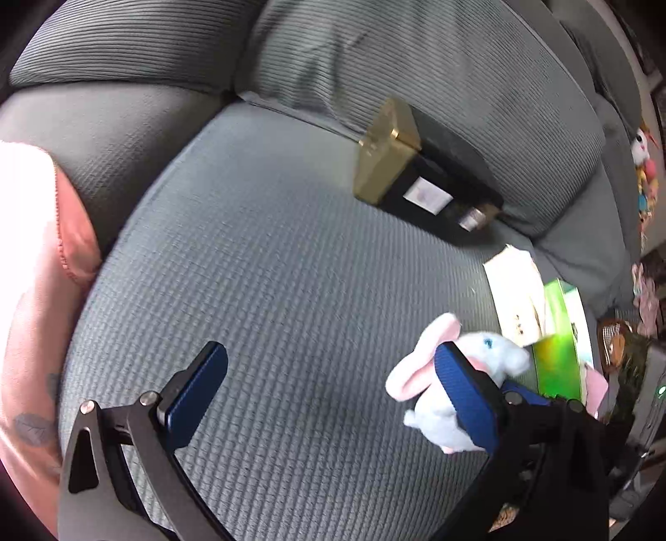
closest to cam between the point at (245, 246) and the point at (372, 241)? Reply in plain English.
The point at (245, 246) is the nearer one.
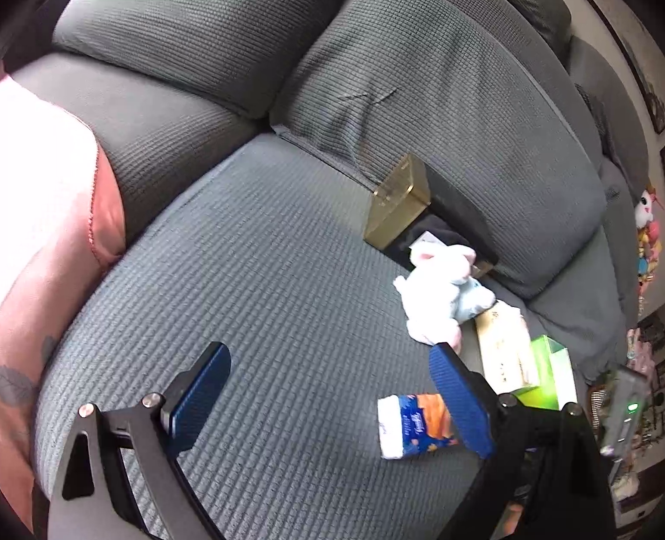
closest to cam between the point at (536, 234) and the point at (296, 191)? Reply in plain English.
The point at (296, 191) is the nearer one.
